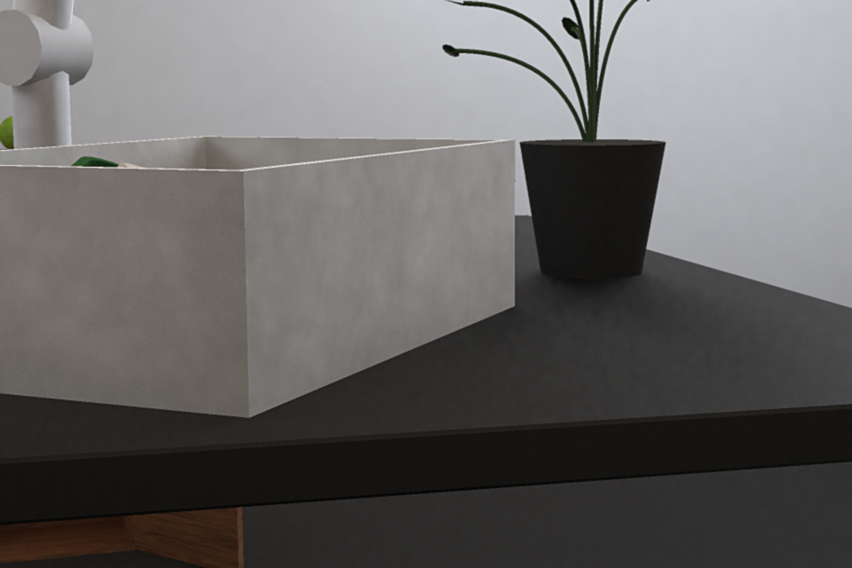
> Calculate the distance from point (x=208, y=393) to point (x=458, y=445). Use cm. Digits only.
12.9
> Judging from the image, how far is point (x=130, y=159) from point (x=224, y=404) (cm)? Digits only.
37.6
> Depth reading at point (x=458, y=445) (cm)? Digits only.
68.2
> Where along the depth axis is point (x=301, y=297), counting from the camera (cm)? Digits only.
75.2
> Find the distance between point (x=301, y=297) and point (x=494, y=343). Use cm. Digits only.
19.0
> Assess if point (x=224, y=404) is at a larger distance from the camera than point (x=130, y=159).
No.
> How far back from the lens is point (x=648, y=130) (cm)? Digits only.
444.6
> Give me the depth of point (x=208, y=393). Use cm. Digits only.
71.6
